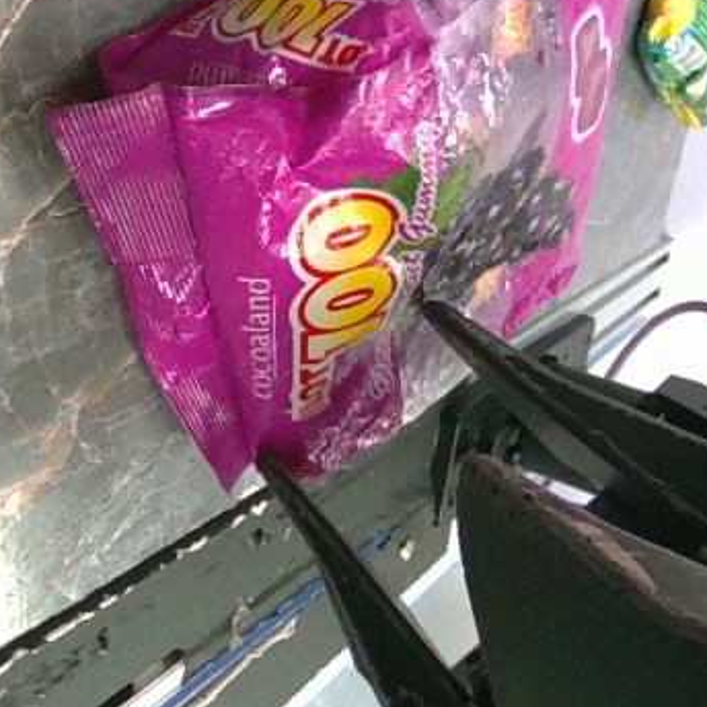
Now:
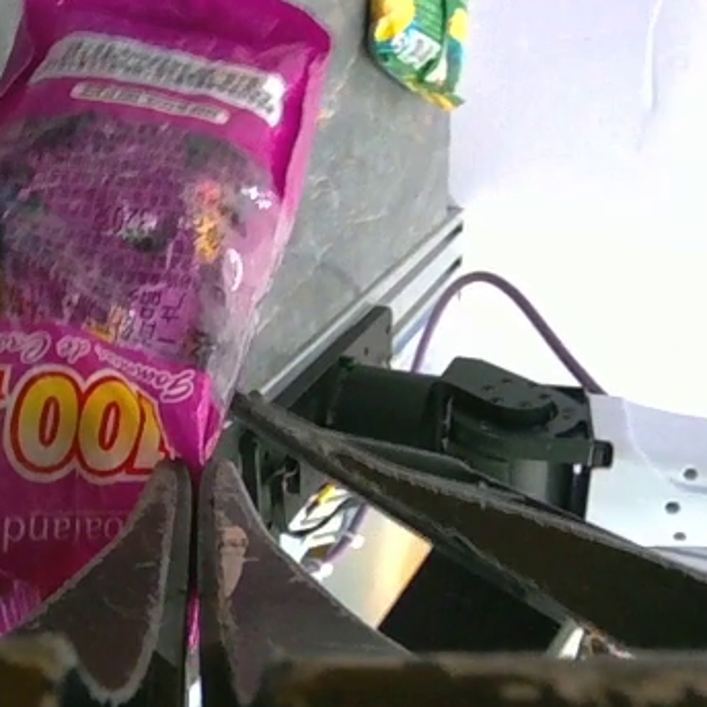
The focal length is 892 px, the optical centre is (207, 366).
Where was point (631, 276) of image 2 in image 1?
out of view
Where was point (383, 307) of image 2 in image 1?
[587, 316]
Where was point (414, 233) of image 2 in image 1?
[627, 250]
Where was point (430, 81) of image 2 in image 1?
[689, 93]
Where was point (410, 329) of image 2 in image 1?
[604, 346]
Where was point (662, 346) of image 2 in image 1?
out of view
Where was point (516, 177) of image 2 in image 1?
out of view
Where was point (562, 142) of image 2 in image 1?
out of view
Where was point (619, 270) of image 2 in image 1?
out of view
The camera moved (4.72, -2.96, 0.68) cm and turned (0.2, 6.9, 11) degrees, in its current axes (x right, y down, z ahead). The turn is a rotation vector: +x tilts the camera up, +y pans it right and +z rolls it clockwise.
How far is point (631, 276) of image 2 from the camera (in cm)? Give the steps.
In image 1: out of view, so can't triangulate
Estimated depth ≈ 69.6 cm
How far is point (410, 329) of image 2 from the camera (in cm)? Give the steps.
In image 1: (604, 346)
Lens distortion: small
With the camera's turn undone = (604, 346) rotated by (-0.2, -6.9, -11) degrees = (472, 288)
Disparity in x = 472 - 410 = 62 px
Pixels from centre = 472 - 207 = 265 px
Depth = (focal length * move right - pixels from centre * move ahead) / disparity = (892 * 4.72 - 265 * 0.68) / 62 = (4210.24 - 180.2) / 62 = 4030.04 / 62 = 65.0 cm
